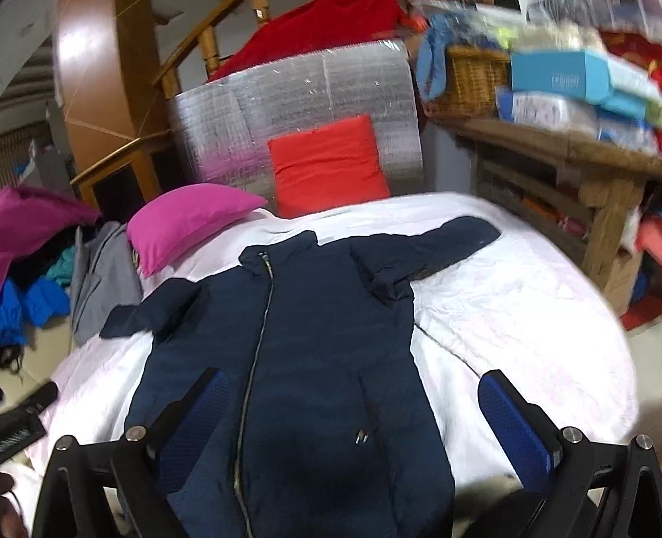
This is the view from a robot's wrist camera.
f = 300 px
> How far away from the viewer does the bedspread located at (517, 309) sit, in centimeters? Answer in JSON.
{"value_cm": 40.2}
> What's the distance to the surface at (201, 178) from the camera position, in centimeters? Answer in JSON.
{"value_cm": 118.9}
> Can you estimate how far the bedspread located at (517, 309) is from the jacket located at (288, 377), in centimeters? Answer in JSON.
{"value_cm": 36.2}
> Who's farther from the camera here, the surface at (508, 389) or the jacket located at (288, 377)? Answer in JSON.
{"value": "jacket located at (288, 377)"}
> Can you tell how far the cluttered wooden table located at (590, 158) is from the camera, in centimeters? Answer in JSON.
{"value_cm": 36.3}
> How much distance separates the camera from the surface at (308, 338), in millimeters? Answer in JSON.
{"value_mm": 438}
